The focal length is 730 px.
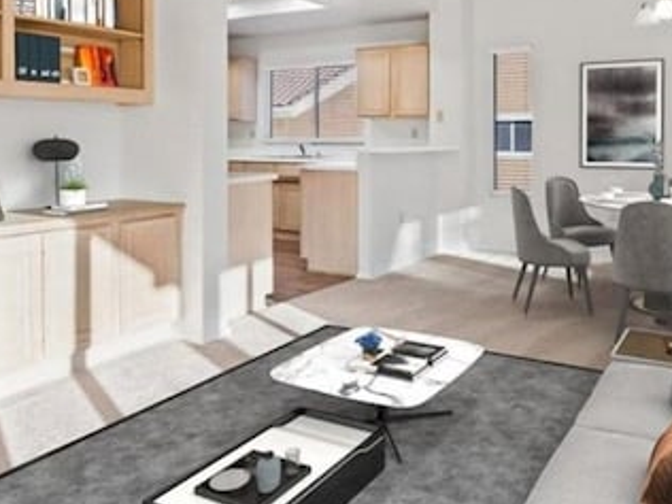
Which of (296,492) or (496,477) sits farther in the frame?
(496,477)

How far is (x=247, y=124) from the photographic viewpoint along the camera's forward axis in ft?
30.1

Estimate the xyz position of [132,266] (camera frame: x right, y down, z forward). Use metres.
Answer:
(-1.08, 0.07, 4.02)

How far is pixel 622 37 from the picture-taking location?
633 centimetres

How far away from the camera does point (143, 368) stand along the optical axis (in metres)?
3.86

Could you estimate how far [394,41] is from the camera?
24.8 ft

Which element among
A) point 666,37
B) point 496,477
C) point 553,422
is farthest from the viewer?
point 666,37

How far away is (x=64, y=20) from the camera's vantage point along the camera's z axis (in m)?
3.77

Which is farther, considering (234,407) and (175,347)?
(175,347)

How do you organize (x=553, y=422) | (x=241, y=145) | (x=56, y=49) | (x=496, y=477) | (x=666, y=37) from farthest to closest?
(x=241, y=145), (x=666, y=37), (x=56, y=49), (x=553, y=422), (x=496, y=477)

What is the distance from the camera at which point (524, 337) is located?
14.3ft

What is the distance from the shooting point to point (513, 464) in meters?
2.72

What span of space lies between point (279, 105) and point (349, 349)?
6.35 m

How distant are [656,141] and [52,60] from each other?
495 centimetres

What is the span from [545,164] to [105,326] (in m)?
4.58

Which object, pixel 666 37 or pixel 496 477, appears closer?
pixel 496 477

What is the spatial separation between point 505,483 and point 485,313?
7.90ft

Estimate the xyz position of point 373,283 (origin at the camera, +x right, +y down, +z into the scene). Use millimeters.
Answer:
(305, 244, 5890)

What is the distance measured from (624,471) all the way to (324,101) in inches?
279

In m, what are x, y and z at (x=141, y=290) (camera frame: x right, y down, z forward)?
(-1.05, 0.20, 4.08)

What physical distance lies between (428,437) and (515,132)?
478 cm

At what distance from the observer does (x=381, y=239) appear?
622 cm

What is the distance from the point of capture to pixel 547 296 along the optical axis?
5.32 metres
